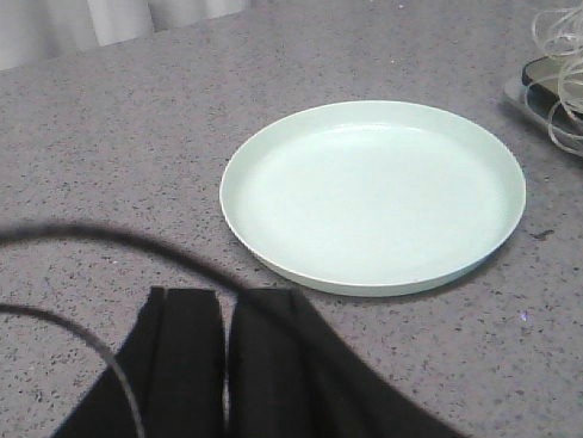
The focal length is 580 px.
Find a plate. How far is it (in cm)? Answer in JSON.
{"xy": [367, 198], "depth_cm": 37.5}
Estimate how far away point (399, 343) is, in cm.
29.3
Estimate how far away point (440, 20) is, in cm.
57.0
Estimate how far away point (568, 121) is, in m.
0.366
